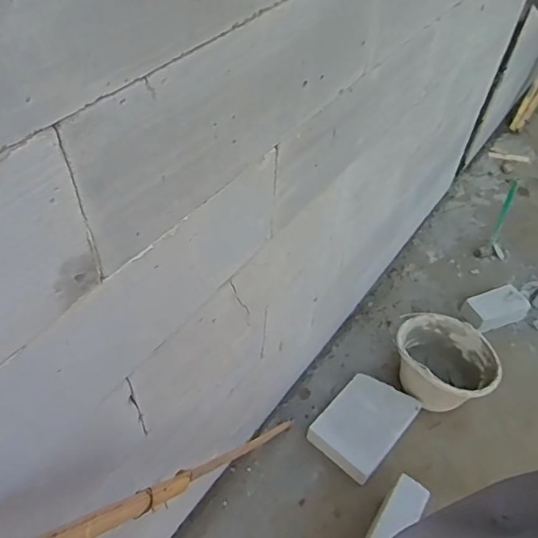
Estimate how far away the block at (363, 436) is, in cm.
147.0
